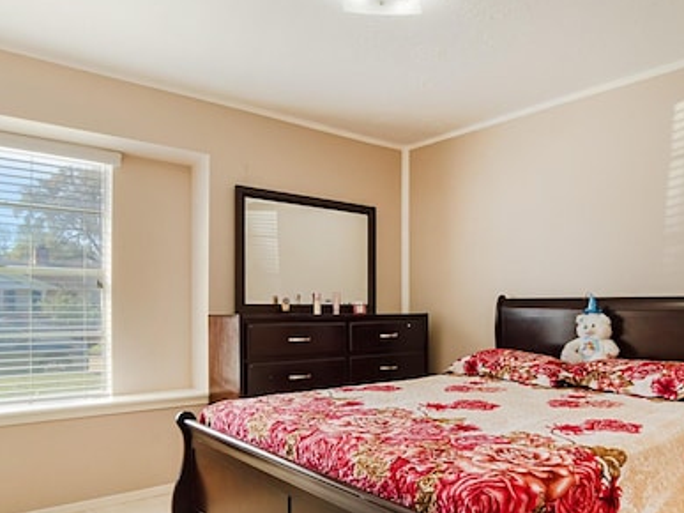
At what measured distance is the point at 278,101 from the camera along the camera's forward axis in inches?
155

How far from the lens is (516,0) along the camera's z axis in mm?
2555

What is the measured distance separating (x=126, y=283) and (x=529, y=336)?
2.65m

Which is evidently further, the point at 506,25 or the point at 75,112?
the point at 75,112

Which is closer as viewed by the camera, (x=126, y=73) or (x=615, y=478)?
(x=615, y=478)

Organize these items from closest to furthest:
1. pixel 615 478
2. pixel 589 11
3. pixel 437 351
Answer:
pixel 615 478, pixel 589 11, pixel 437 351

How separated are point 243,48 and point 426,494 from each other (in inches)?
99.6

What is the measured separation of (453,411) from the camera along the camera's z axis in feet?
7.71

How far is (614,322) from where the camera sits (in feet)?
10.6

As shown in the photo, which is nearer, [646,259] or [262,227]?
[646,259]

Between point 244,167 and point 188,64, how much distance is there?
2.71 feet

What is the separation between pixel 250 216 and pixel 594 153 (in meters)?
2.30

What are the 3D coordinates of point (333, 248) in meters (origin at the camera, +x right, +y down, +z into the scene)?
(-0.05, -0.05, 4.40)

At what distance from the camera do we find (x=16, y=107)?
327 centimetres

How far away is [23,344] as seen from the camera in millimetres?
3489

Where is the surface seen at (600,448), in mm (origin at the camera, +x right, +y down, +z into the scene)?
(817, 606, 1694)

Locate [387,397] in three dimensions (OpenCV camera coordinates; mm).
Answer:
(228, 681, 2698)

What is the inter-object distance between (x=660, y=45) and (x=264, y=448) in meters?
2.79

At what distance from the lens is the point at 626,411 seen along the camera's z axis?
227 cm

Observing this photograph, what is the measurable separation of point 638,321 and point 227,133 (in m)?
2.86

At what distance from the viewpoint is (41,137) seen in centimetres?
356

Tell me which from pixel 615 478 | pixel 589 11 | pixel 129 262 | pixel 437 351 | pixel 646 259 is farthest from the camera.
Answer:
pixel 437 351

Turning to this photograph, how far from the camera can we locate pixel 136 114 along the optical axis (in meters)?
3.63
